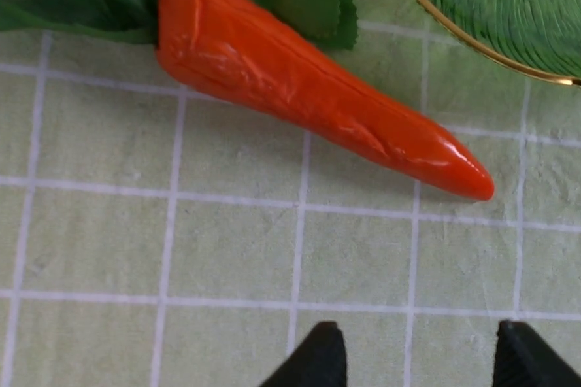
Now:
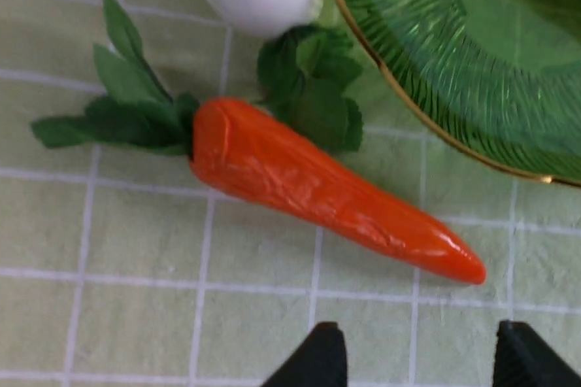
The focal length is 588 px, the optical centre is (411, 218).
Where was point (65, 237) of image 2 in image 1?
[13, 137]
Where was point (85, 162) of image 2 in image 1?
[33, 51]
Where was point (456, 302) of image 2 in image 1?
[461, 220]
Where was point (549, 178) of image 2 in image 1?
[568, 80]
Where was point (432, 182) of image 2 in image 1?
[435, 86]
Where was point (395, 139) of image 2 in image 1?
[392, 36]
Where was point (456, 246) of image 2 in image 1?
[462, 156]
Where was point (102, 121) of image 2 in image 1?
[52, 2]
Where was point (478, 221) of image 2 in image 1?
[485, 132]
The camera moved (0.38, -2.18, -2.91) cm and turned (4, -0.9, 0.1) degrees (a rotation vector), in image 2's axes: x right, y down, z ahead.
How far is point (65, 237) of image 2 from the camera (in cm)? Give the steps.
Match in image 1: (13, 137)
Lens distortion: small
With the camera's turn undone = (13, 137) rotated by (-4, 0.9, -0.1) degrees = (29, 180)
Disparity in y = 180 - 237 = -57 px
Pixels from centre = 180 - 218 = -38 px
Depth = (focal length * move down - pixels from centre * move ahead) / disparity = (588 * (-2.18) - (-38) * (-2.91)) / (-57) = (-1281.84 - 110.58) / (-57) = -1392.42 / (-57) = 24.4 cm
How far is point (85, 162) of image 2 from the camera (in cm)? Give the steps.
Match in image 1: (33, 51)
Lens distortion: small
With the camera's turn undone = (33, 51) rotated by (-4, 0.9, -0.1) degrees = (52, 97)
Disparity in y = 97 - 162 = -65 px
Pixels from centre = 97 - 218 = -121 px
Depth = (focal length * move down - pixels from centre * move ahead) / disparity = (588 * (-2.18) - (-121) * (-2.91)) / (-65) = (-1281.84 - 352.11) / (-65) = -1633.95 / (-65) = 25.1 cm
